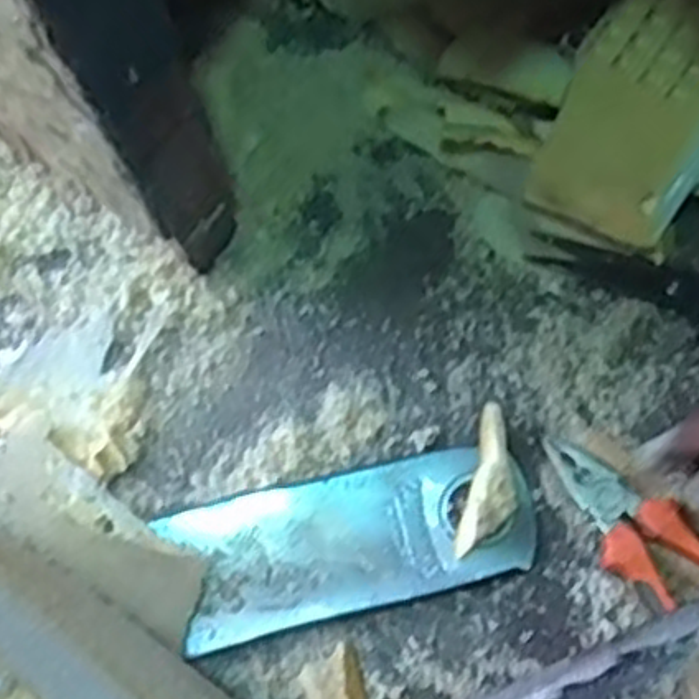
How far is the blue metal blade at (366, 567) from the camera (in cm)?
56.1
